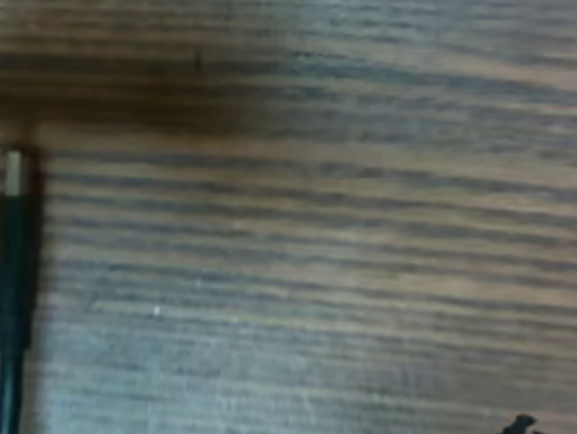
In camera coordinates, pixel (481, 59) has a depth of 5.1 inches.
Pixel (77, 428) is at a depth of 5.4 inches.
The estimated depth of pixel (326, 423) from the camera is 5.7 inches.
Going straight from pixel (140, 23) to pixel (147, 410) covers 2.8 inches.
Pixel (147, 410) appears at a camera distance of 5.4 inches.
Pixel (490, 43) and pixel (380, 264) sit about 1.6 inches from each other.
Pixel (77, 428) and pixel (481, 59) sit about 3.9 inches from each other.
